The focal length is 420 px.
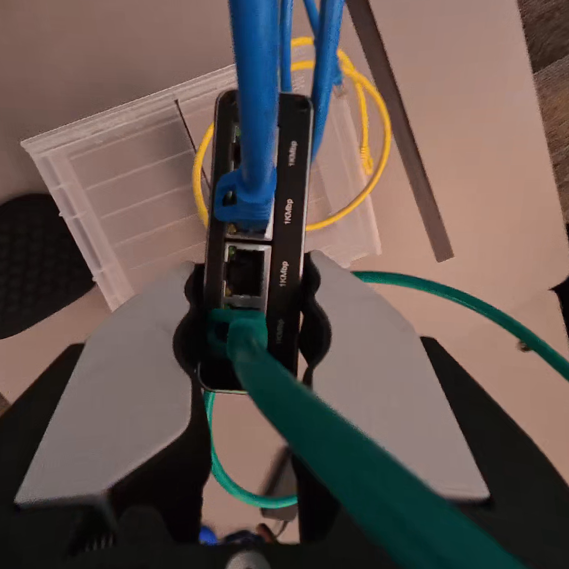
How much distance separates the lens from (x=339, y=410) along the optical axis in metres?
0.08

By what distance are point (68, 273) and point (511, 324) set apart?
431mm

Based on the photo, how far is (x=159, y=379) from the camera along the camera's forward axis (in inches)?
3.21

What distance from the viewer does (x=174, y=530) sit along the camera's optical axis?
0.898ft

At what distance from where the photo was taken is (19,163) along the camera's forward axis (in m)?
0.43

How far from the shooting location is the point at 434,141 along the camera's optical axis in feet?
1.72

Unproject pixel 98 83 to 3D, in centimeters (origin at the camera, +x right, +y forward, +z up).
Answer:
(-19.5, 42.3, 20.9)

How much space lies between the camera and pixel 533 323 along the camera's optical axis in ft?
2.25

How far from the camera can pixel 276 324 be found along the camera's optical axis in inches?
4.47

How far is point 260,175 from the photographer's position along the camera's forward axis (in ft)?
0.28

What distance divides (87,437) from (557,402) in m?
0.86

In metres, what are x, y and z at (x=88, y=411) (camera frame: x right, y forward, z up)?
(-0.036, 0.074, -0.023)

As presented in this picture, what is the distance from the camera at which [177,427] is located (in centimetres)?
7.2

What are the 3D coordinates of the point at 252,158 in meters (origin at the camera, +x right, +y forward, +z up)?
(-0.007, 0.079, 0.024)
